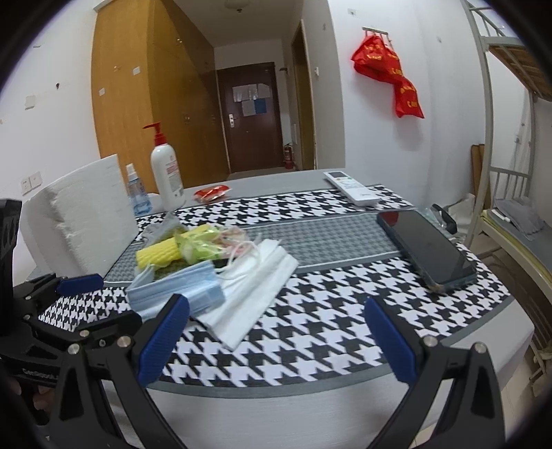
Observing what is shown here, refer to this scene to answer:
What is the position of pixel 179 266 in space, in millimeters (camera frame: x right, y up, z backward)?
(-124, -40, -250)

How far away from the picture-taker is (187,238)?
0.222 metres

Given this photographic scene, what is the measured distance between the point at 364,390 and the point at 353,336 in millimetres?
47

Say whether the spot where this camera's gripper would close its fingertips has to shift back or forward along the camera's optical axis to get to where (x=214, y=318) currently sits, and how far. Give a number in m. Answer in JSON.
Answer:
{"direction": "forward", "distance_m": 0.028}

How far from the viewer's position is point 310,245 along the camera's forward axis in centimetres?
26.0

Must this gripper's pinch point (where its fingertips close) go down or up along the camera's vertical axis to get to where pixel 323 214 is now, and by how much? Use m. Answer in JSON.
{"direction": "up", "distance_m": 0.069}

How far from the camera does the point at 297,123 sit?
2.644 meters

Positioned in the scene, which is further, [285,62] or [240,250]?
[285,62]

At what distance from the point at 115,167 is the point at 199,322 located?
30.4cm

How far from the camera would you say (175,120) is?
1.506 meters

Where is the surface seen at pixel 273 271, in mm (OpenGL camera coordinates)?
(-3, -37, -213)

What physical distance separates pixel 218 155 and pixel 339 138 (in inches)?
89.28

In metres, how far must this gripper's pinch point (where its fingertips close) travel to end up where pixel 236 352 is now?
0.065

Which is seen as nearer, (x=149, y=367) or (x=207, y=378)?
(x=149, y=367)

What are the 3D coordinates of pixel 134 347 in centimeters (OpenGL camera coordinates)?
(-5.5, -4.4, -6.0)

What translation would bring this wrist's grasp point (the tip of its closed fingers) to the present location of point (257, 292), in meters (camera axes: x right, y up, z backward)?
(-0.018, -0.018, -0.065)

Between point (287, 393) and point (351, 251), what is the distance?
173 mm

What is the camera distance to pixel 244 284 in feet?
0.630

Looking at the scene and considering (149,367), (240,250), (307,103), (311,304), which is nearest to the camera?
(149,367)

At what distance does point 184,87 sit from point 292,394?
2.404 meters

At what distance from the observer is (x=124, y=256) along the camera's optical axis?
28.3cm

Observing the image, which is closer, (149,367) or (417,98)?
(149,367)

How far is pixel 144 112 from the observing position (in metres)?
1.087

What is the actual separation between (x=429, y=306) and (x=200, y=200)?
44.6cm

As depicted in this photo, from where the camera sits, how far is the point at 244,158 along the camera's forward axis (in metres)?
3.730

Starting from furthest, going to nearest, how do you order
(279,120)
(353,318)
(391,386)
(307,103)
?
(279,120), (307,103), (353,318), (391,386)

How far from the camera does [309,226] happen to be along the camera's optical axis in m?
0.301
